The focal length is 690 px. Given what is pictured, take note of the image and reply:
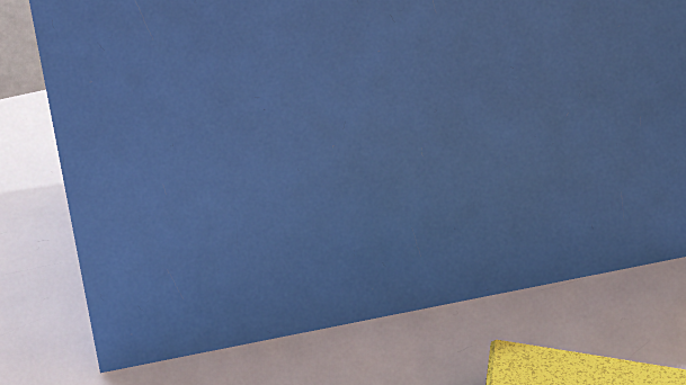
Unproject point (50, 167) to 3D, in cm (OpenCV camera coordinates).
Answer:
(-26.0, -2.3, 59.6)

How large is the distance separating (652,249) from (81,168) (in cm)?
34.5

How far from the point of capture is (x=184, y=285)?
0.344m

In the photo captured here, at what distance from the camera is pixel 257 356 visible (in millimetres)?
363

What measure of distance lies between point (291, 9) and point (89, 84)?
0.094m

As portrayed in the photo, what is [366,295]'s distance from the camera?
387mm

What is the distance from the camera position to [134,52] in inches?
11.44

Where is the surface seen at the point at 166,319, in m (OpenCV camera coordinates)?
(-0.091, 0.065, 0.348)

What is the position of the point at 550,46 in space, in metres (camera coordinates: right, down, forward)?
(0.104, -0.073, 0.363)

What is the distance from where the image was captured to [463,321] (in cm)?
39.5

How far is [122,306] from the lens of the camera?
337mm

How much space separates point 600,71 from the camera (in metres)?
0.380

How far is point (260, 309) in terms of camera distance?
1.201 ft

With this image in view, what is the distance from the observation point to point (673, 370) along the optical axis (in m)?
0.316
